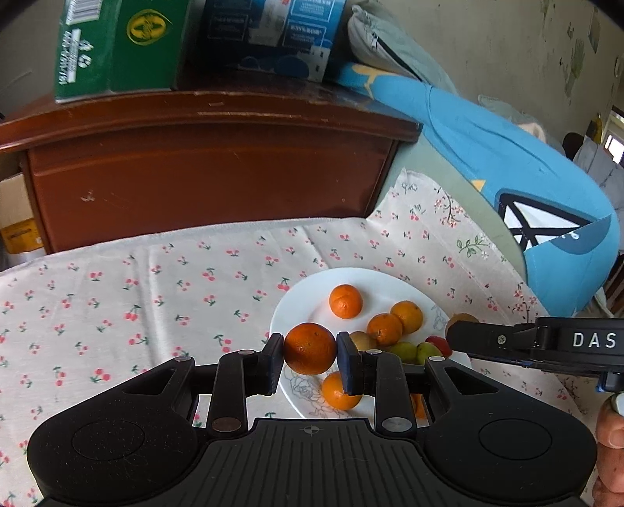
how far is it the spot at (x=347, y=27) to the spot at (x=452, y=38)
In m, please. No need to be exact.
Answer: 0.59 metres
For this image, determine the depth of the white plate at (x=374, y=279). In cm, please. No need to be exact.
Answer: 32 centimetres
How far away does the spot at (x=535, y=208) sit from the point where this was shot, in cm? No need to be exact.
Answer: 24 centimetres
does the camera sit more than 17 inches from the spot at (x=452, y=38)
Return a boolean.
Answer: True
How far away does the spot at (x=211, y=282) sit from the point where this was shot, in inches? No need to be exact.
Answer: 11 inches
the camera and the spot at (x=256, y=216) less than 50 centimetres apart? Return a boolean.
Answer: True
